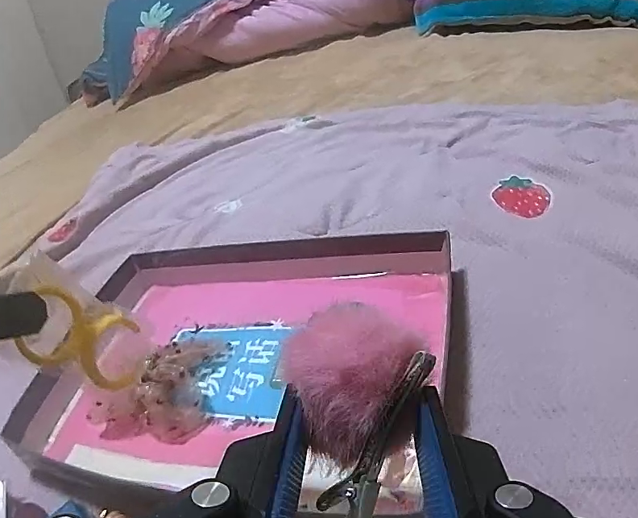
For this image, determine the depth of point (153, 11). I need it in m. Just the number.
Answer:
1.231
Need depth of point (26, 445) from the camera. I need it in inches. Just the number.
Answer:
12.3
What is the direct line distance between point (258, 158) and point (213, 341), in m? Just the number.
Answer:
0.338
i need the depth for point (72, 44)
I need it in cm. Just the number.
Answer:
246.8
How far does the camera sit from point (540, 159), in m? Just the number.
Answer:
0.479
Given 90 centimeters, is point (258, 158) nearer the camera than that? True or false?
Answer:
true
